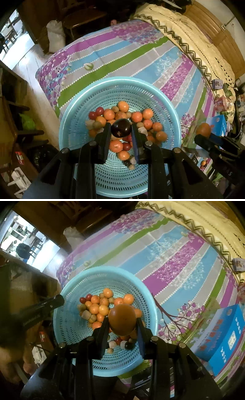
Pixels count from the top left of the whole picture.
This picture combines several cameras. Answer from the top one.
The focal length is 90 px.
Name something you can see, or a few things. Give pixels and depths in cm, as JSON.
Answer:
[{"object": "blue basket", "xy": [73, 116], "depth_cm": 21.2}, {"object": "dark plum", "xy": [121, 128], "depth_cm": 10.6}]

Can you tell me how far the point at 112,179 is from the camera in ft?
0.72

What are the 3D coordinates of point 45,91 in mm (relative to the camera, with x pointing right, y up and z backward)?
(-349, 46, -316)

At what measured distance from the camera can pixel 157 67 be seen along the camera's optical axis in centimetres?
41.9

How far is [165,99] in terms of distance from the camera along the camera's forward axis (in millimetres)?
272

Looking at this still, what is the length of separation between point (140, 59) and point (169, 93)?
21.1 centimetres

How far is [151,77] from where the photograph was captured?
0.39m

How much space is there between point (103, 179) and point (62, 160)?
24.8 centimetres

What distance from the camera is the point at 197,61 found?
488 millimetres

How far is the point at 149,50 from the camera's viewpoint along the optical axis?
1.427 feet

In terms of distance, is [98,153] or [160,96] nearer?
[98,153]

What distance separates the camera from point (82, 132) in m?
0.26

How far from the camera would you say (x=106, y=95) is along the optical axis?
281mm

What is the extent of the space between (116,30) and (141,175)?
73.4 centimetres

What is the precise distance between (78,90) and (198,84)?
692 mm

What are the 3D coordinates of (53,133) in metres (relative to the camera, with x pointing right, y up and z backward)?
(-0.655, -0.302, -0.688)

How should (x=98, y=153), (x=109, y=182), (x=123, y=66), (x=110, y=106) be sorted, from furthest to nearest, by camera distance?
(x=123, y=66)
(x=110, y=106)
(x=109, y=182)
(x=98, y=153)

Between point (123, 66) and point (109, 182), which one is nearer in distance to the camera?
point (109, 182)
